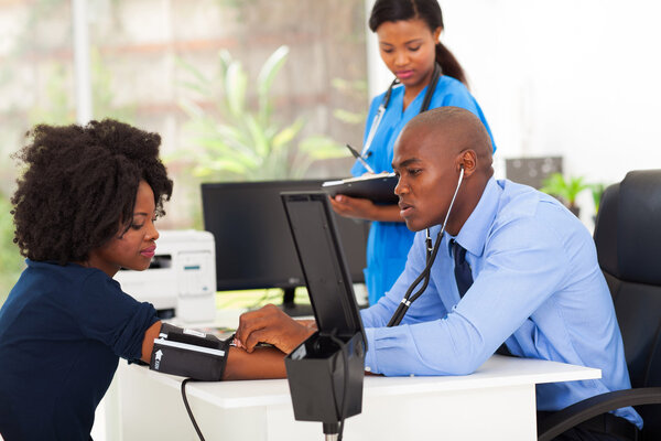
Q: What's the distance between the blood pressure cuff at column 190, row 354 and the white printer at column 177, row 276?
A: 127.4 centimeters
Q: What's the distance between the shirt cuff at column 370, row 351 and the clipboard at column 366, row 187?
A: 91.1 centimeters
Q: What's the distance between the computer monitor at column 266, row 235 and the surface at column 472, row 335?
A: 159.5 centimeters
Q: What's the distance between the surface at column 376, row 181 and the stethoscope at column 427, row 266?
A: 65.6 centimeters
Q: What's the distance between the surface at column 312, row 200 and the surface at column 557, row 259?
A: 70.1 centimeters
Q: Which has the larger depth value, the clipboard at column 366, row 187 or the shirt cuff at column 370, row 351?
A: The clipboard
